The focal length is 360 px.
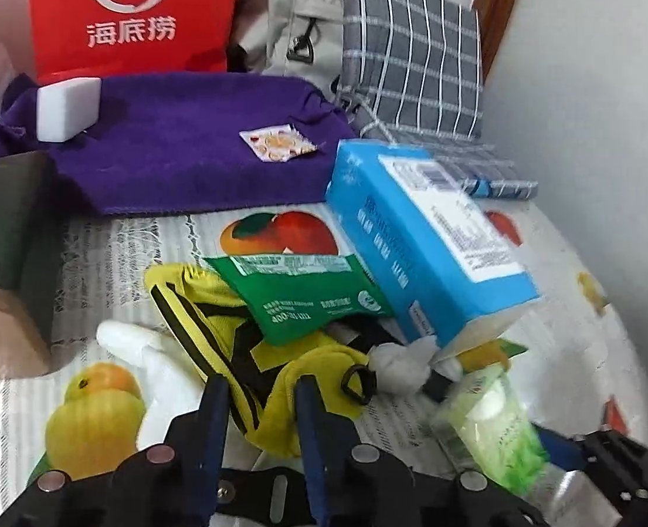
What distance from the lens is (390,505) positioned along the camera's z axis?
0.193 feet

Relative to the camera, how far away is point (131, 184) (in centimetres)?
20.5

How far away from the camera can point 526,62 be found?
1.721ft

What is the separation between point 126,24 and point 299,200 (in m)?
0.275

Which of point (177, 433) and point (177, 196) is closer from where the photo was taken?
point (177, 433)

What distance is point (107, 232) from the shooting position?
20.9 centimetres

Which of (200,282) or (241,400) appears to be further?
(200,282)

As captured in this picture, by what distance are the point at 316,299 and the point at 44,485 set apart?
0.158 meters

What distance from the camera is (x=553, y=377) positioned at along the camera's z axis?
0.788ft

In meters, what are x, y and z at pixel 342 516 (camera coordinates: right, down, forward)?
(0.006, 0.052, 0.062)

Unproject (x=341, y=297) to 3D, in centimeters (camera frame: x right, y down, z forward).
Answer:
(1.0, 2.0, 21.2)

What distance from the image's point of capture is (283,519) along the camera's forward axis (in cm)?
11.8

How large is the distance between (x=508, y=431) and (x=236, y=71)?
0.471 metres

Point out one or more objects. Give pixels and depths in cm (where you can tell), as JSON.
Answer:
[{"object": "blue tissue pack", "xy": [431, 239], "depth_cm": 20.3}, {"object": "yellow-and-black cloth pouch", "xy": [267, 379]}, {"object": "purple towel", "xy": [179, 139], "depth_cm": 29.9}, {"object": "beige bag", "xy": [296, 22], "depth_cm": 37.3}, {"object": "green wipes packet", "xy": [296, 297], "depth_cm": 18.4}, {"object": "white sponge block", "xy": [67, 110], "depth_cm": 22.4}]

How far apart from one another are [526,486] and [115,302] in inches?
10.09

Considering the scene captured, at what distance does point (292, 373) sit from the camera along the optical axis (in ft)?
0.414

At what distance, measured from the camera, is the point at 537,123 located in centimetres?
54.8

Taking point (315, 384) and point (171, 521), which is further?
point (315, 384)
